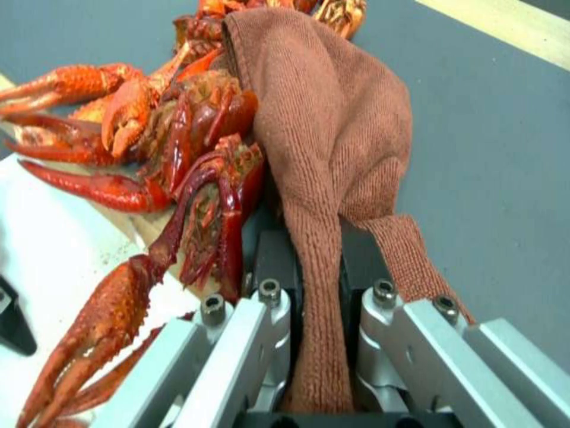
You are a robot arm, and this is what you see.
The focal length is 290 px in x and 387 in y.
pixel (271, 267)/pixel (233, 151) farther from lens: pixel (233, 151)
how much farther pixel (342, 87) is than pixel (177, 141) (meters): 0.02
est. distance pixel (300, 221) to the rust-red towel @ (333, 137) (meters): 0.04
